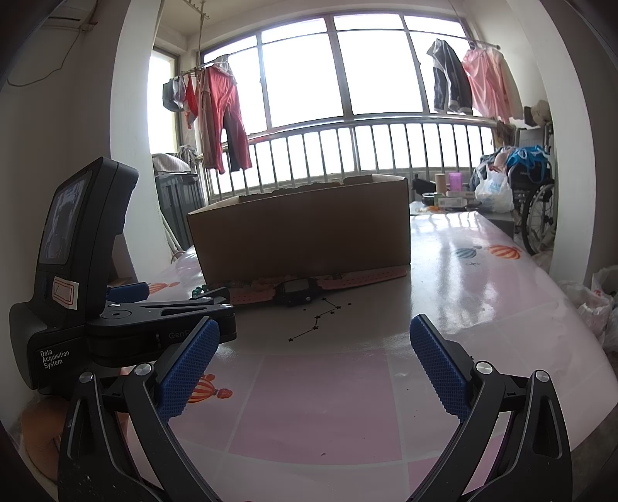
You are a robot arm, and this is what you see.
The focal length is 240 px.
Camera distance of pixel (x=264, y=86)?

1935 millimeters.

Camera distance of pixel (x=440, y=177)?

975 millimeters.

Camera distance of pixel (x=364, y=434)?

105 millimeters.

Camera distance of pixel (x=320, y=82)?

1857 millimeters.

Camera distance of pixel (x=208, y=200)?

2288 millimeters.

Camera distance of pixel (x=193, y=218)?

297 millimeters.

